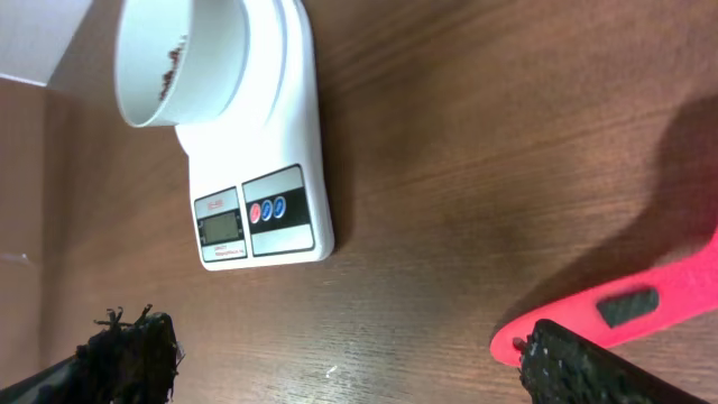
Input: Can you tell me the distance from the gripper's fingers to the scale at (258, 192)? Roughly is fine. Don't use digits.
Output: One hundred eighty-four millimetres
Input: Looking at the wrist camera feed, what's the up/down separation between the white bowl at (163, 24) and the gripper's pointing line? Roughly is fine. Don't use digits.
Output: Up: eighty millimetres
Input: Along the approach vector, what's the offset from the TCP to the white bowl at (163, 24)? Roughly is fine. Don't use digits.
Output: Two hundred forty millimetres
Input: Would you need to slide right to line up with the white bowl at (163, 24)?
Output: No
